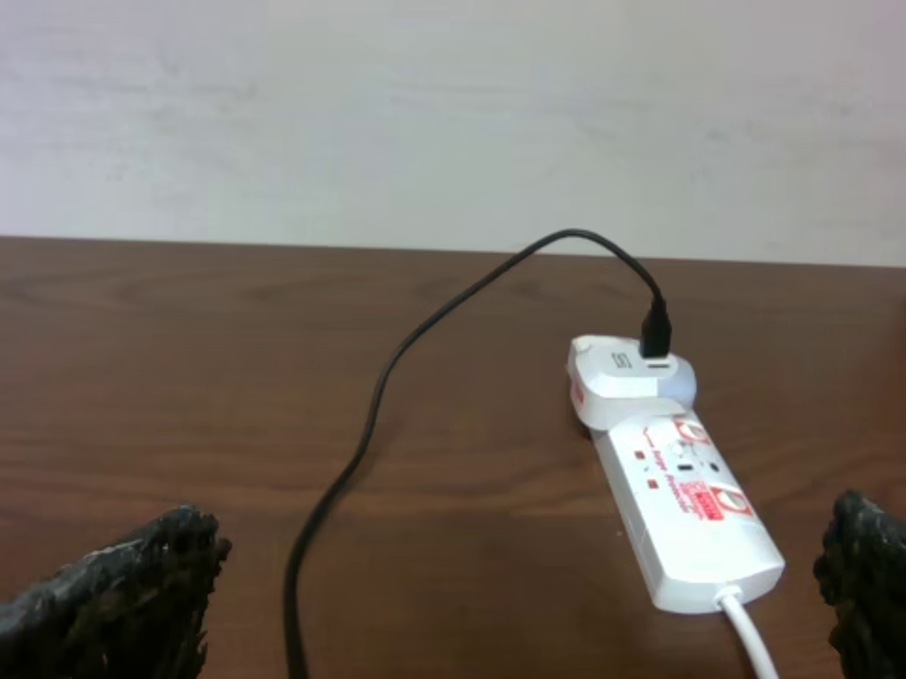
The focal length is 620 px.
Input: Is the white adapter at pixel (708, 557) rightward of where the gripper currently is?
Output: yes
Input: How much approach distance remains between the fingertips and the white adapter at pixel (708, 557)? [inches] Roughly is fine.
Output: 5 in
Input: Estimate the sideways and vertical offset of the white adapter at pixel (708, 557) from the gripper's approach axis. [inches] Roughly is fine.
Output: right by 4 in / down by 5 in
